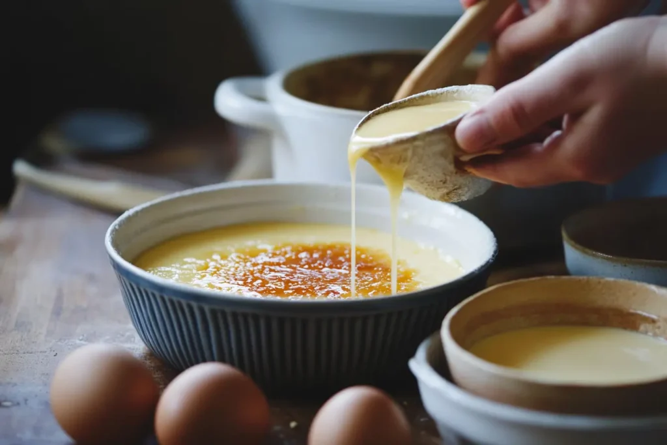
Pick the farther one: the ribbed ceramic baking dish at 284,322 or the wooden spoon at 87,188.
A) the wooden spoon
B) the ribbed ceramic baking dish
A
The ribbed ceramic baking dish at 284,322, length end to end?
A) 16 inches
B) 7 inches
B
